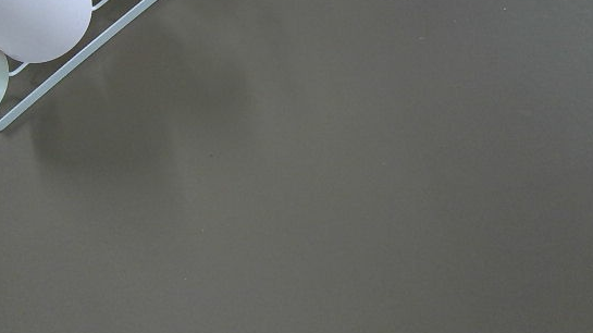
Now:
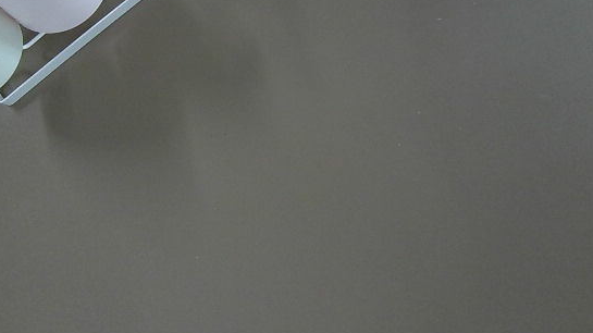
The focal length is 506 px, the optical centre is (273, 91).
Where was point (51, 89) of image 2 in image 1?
[40, 115]
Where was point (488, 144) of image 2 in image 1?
[471, 160]
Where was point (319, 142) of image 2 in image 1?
[304, 162]
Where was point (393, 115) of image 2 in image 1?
[377, 134]
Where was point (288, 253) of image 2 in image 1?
[276, 273]
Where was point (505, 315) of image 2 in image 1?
[491, 330]
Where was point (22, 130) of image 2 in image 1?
[11, 155]
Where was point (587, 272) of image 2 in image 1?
[571, 286]
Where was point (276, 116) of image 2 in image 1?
[262, 137]
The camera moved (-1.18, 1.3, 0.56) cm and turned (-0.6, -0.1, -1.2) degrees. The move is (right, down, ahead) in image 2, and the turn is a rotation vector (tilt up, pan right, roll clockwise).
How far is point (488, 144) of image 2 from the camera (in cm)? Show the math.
In image 1: (471, 160)
Lens distortion: small
Corrected for the turn = (471, 160) rotated by (0.6, 0.1, 1.2) degrees = (470, 159)
Disparity in x = 470 − 488 = -18 px
Pixels from centre = 470 − 273 = 197 px
Depth = (focal length × move right − pixels from centre × move ahead) ÷ disparity = (506 × (-1.18) − 197 × 0.56) ÷ (-18) = (-597.08 − 110.32) ÷ (-18) = -707.4 ÷ (-18) = 39.3 cm
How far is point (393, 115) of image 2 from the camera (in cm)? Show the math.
In image 1: (377, 134)
Lens distortion: small
Corrected for the turn = (377, 134) rotated by (0.6, 0.1, 1.2) degrees = (377, 131)
Disparity in x = 377 − 393 = -16 px
Pixels from centre = 377 − 273 = 104 px
Depth = (focal length × move right − pixels from centre × move ahead) ÷ disparity = (506 × (-1.18) − 104 × 0.56) ÷ (-16) = (-597.08 − 58.24) ÷ (-16) = -655.32 ÷ (-16) = 41.0 cm
